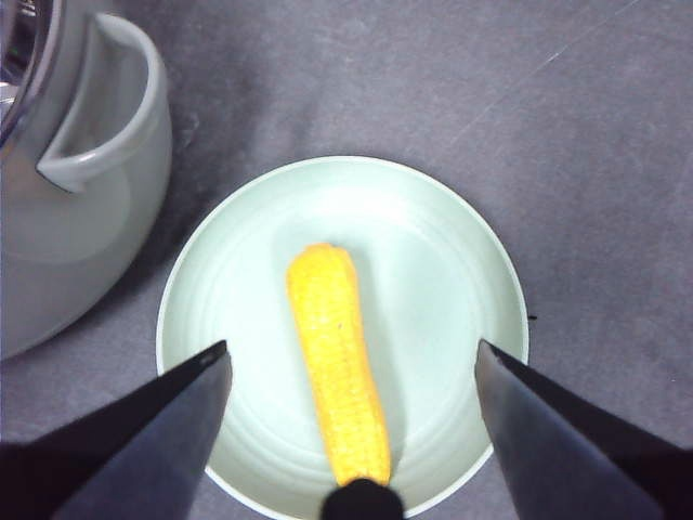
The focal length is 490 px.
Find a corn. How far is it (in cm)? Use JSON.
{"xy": [321, 276], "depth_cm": 25.7}
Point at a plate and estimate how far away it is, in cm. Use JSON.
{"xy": [439, 286], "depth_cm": 29.2}
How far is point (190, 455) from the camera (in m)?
0.103
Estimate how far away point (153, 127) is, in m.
0.197
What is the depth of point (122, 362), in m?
0.287
